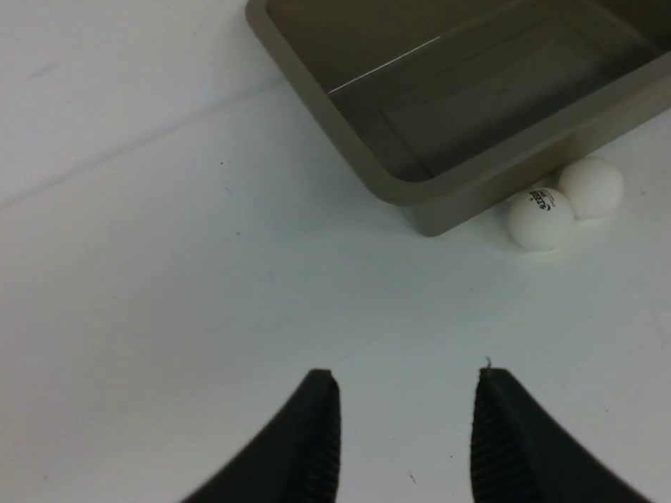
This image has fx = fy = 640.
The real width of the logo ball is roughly 40 millimeters.
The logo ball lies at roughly 385 millimeters from the camera.
